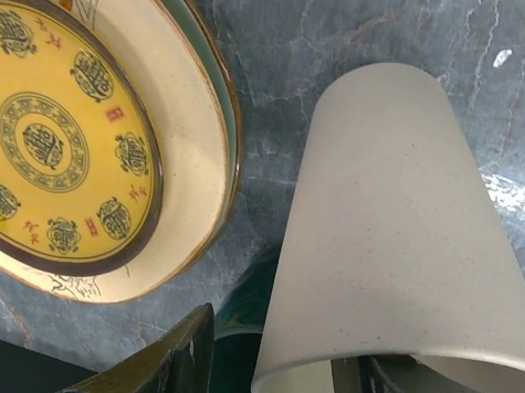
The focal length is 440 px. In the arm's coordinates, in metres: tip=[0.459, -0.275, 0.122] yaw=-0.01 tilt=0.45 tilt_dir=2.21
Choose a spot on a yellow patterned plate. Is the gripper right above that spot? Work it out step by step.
Yellow patterned plate: at (38, 147)
Going straight down, the gripper lands at: (327, 197)
Offset right in the picture: about -0.155 m
Offset up in the picture: about 0.025 m
Picture right, in the arm's axes = (cos(yaw), sin(yaw)) = (cos(-0.01), sin(-0.01)) = (1.000, -0.010)
Picture up, in the arm's axes = (-sin(yaw), cos(yaw)) = (0.010, 1.000)
Move = offset right * picture right + offset up * picture up = -0.155 * (1.000, -0.010) + 0.025 * (0.010, 1.000) = (-0.155, 0.027) m
Goal = tip + move = (0.459, -0.275) + (-0.155, 0.027) = (0.304, -0.248) m
Distance to move = sqrt((-0.155)^2 + 0.027^2) = 0.157 m
Lined up (within 0.02 m)? 0.157 >= 0.02, so no
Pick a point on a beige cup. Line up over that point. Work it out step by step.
Beige cup: at (398, 265)
Going straight down, the gripper lands at: (327, 197)
Offset right in the picture: about 0.039 m
Offset up in the picture: about 0.035 m, ignoring height (the point only appears below the landing spot because of the viewpoint)
Picture right, in the arm's axes = (cos(yaw), sin(yaw)) = (cos(-0.01), sin(-0.01)) = (1.000, -0.010)
Picture up, in the arm's axes = (-sin(yaw), cos(yaw)) = (0.010, 1.000)
Move = offset right * picture right + offset up * picture up = 0.039 * (1.000, -0.010) + 0.035 * (0.010, 1.000) = (0.039, 0.035) m
Goal = tip + move = (0.459, -0.275) + (0.039, 0.035) = (0.498, -0.240) m
Distance to move = sqrt(0.039^2 + 0.035^2) = 0.052 m
Already lined up (within 0.02 m)? 0.052 >= 0.02, so no
